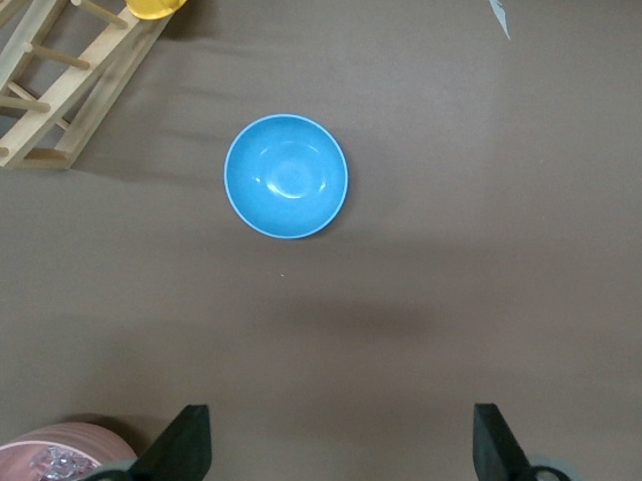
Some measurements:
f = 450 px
Wrist image vertical direction from the tool axis for the blue bowl seen at column 284, row 163 - up
hand lateral shift for the blue bowl seen at column 284, row 163 - left by 9.1 cm
forward reach from the gripper tips to the blue bowl seen at column 284, row 163 - 36.5 cm
